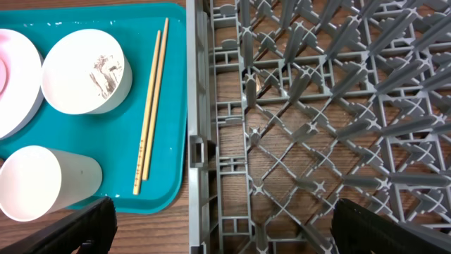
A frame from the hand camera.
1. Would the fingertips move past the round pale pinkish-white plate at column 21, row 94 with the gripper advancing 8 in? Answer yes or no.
No
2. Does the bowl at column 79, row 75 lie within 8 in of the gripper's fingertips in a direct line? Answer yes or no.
No
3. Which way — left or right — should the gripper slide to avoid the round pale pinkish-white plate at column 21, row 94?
Right
